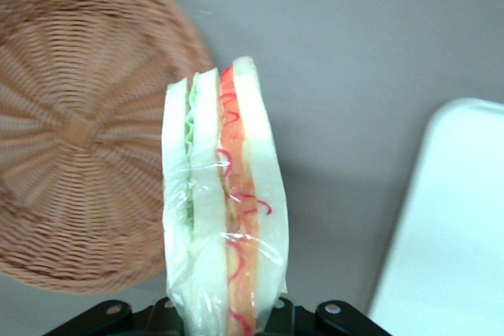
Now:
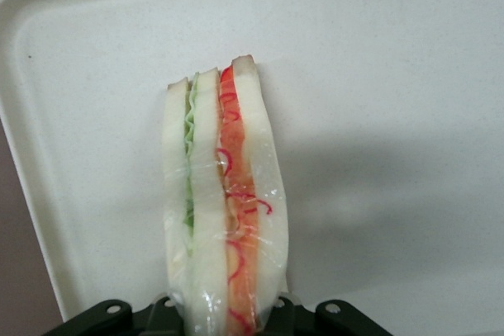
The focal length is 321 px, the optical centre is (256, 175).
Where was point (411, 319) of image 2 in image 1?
out of view
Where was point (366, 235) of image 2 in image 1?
out of view
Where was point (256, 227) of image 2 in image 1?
moved
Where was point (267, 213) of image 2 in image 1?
moved
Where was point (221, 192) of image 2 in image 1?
moved
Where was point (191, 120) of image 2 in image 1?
moved
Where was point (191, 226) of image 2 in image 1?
moved
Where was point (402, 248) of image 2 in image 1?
out of view
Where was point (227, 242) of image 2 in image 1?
moved
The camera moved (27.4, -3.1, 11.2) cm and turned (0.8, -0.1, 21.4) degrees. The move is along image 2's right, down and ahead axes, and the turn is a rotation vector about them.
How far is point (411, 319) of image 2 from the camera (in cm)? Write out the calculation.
In image 1: out of view, so can't triangulate
Depth ~ 20.8 cm
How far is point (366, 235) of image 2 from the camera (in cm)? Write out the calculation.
In image 1: out of view, so can't triangulate
Depth ~ 19.7 cm
